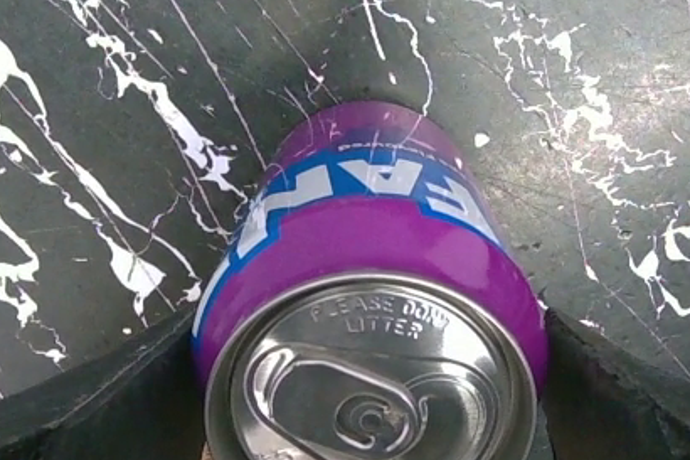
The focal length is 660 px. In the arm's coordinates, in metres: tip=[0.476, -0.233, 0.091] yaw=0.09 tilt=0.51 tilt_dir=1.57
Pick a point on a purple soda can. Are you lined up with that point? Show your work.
Purple soda can: pixel (371, 331)
Going straight down, the gripper lands at: (375, 314)
Error right in the image ≈ -0.002 m
Error up in the image ≈ 0.020 m (measured parallel to the ground, though from here the point appears below the landing spot)
Image right, in the arm's axes = (cos(yaw), sin(yaw)) = (cos(0.09), sin(0.09)) = (0.996, 0.090)
Image up, in the arm's axes = (-sin(yaw), cos(yaw)) = (-0.090, 0.996)
Move = error right × image right + error up × image up = -0.002 × (0.996, 0.090) + 0.020 × (-0.090, 0.996) = (-0.004, 0.020) m
Target = tip + move = (0.476, -0.233) + (-0.004, 0.020) = (0.472, -0.213) m
Distance to move = √((-0.004)² + 0.020²) = 0.02040 m
Lined up (within 0.02 m)? 0.02040 ≥ 0.02, so no
